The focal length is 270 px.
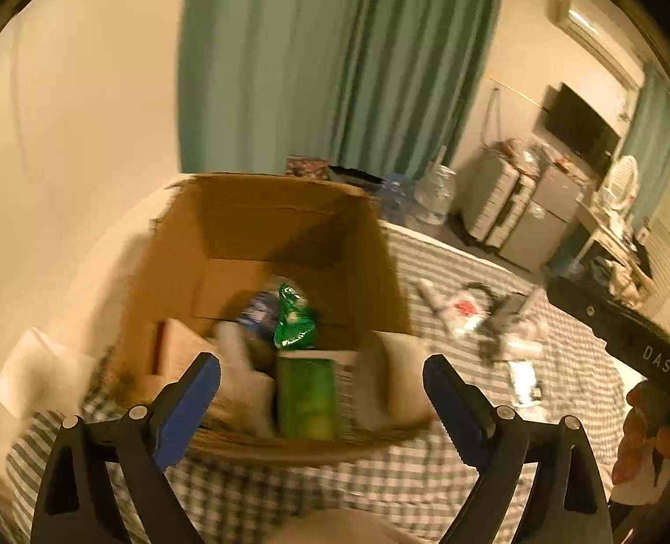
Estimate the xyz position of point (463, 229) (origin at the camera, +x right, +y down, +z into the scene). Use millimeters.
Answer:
(918, -309, 1770)

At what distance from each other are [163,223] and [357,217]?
0.212 m

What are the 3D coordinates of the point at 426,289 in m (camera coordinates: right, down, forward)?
(0.143, 0.026, 0.407)

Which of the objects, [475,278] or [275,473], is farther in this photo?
[475,278]

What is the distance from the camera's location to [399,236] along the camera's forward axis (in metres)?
0.468

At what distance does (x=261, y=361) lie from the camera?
0.235 m

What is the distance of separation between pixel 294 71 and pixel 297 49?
0.106 m

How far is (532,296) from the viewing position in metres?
0.362

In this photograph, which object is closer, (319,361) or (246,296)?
(319,361)

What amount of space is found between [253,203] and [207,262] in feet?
0.390

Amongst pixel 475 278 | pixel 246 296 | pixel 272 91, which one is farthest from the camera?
pixel 272 91

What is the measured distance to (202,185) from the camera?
0.262 m

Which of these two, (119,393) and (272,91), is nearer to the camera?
(119,393)

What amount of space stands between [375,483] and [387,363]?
170 millimetres

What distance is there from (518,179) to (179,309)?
68.27 inches

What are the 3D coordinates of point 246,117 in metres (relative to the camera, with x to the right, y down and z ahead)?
(-0.270, -0.486, 0.716)

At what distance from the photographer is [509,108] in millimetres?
1305

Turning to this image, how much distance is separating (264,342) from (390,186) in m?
1.465

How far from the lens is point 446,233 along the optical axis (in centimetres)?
168.6

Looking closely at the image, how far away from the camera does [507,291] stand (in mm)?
451

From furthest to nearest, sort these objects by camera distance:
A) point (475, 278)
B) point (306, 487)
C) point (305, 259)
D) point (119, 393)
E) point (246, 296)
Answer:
point (475, 278)
point (305, 259)
point (246, 296)
point (306, 487)
point (119, 393)

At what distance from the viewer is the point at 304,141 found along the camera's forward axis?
4.813 feet

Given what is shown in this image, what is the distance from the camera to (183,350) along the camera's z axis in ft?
0.597
